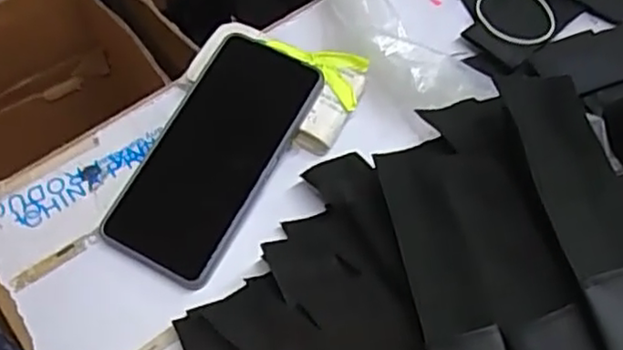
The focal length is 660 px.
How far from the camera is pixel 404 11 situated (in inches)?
20.48

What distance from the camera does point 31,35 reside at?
0.990 meters

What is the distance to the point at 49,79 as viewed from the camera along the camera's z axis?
1.061 meters

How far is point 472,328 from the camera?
0.315 metres

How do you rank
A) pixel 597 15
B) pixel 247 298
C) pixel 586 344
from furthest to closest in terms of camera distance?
pixel 597 15 > pixel 247 298 > pixel 586 344

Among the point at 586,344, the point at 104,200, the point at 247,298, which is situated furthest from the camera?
the point at 104,200

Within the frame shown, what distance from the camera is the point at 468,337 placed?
0.314 m

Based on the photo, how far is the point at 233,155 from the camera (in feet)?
1.495

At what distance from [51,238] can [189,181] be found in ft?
0.307

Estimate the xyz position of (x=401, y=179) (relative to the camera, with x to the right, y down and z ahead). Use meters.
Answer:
(0.050, 0.002, 0.362)

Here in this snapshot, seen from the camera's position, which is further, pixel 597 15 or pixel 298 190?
pixel 597 15

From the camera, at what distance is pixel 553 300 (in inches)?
12.13

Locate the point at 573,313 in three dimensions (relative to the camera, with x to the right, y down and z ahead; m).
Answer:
(0.122, 0.065, 0.304)

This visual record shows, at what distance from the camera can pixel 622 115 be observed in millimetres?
373

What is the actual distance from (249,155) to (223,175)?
0.073 feet

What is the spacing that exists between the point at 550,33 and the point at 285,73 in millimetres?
203

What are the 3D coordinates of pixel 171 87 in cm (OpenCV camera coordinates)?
(-9.9, -6.2, 47.5)

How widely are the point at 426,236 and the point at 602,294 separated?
0.089m

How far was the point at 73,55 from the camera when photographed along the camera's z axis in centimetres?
104.9

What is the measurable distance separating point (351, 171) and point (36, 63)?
0.778m

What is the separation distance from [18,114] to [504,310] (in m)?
0.966

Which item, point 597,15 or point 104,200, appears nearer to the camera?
point 104,200

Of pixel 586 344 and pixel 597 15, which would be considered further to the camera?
pixel 597 15
